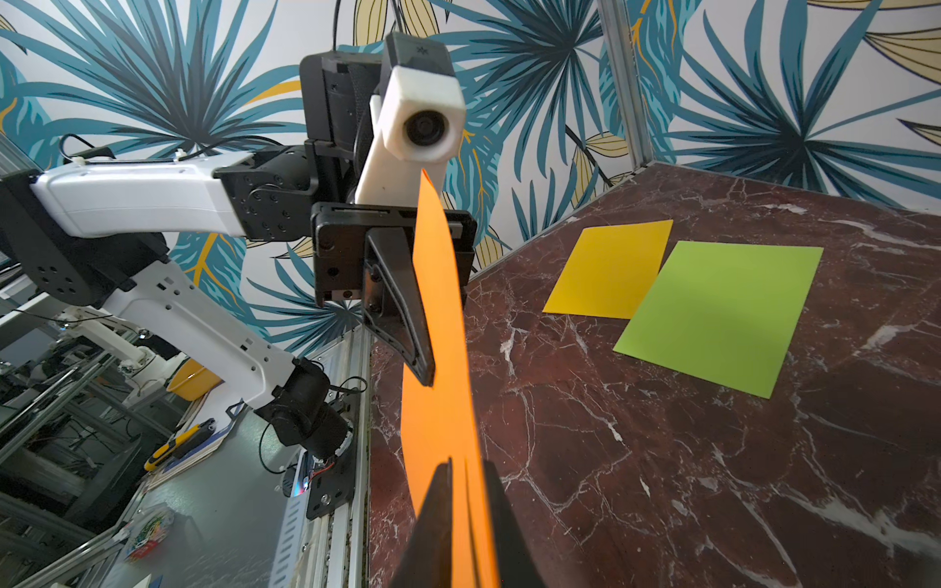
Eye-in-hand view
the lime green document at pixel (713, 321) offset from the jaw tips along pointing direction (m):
0.265
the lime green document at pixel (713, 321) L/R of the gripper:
right
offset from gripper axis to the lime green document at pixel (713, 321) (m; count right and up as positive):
(0.288, -0.113)
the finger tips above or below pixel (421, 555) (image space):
above
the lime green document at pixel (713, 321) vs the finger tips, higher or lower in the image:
higher
